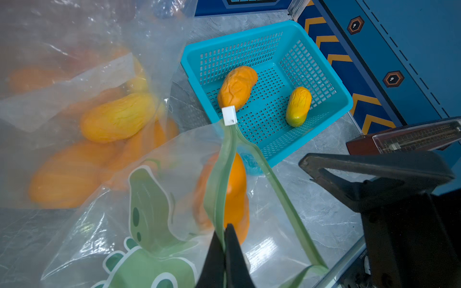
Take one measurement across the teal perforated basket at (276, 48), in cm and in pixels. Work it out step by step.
Actual span: about 26.5 cm
Edges: (229, 35), (305, 142)
Apparent span = sqrt((305 - 229)^2 + (142 - 35)^2) = 131 px
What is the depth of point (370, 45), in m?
0.503
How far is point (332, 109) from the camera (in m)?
0.411
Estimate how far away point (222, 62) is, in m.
0.381
